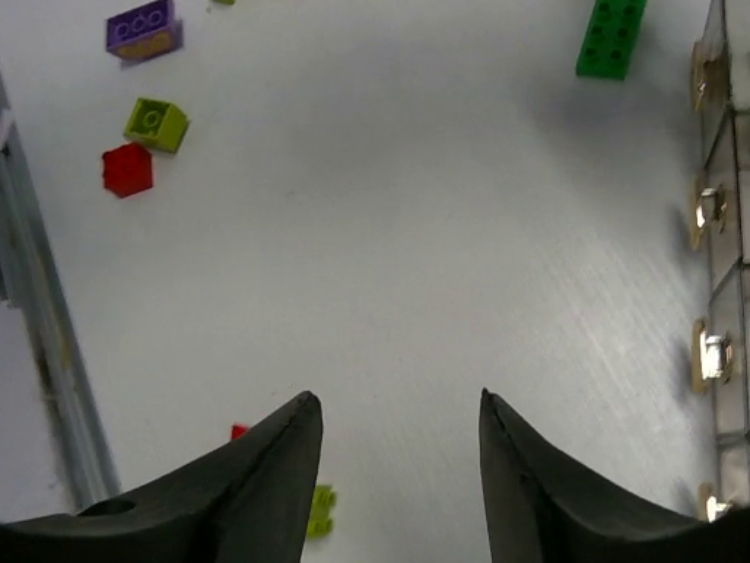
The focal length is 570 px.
**Which one, the red lego at (126, 165) or the green lego at (616, 19), is not the leftmost of the two?**
the green lego

**Scanning the image from right to left, is the green lego at (616, 19) passed before the red lego at (126, 165)?**
yes

